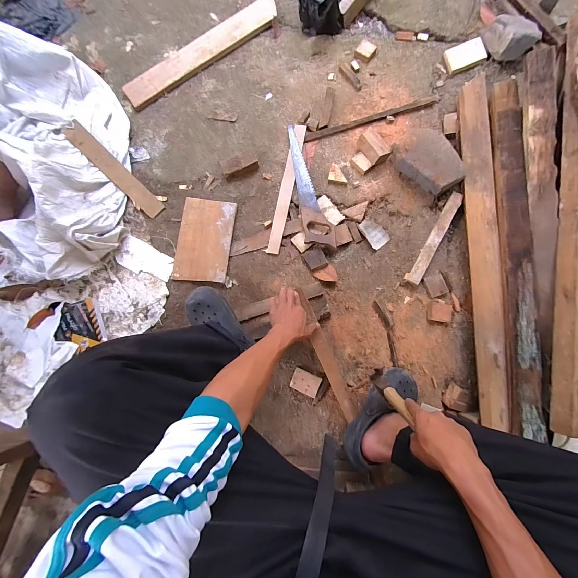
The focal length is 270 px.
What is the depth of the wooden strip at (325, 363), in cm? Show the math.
Edge pixels: (296, 289), (353, 418)
Physical size ~ 36.5 cm
Size in the image = sqrt((353 - 296)**2 + (418 - 289)**2) = 141 px
Depth = focal length * physical size / size in the image = 270 * 36.5 / 141 = 69.9 cm
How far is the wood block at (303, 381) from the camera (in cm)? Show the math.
Edge pixels: (291, 377), (318, 389)
Physical size ~ 8.5 cm
Size in the image = sqrt((318 - 291)**2 + (389 - 377)**2) = 30 px
Depth = focal length * physical size / size in the image = 270 * 8.5 / 30 = 76.5 cm
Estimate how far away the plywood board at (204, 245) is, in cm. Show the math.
Edge pixels: (210, 199), (197, 281)
Physical size ~ 26.4 cm
Size in the image = sqrt((210 - 197)**2 + (281 - 199)**2) = 83 px
Depth = focal length * physical size / size in the image = 270 * 26.4 / 83 = 85.9 cm
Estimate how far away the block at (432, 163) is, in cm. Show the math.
Edge pixels: (406, 135), (448, 189)
Physical size ~ 20.5 cm
Size in the image = sqrt((448 - 406)**2 + (189 - 135)**2) = 68 px
Depth = focal length * physical size / size in the image = 270 * 20.5 / 68 = 81.4 cm
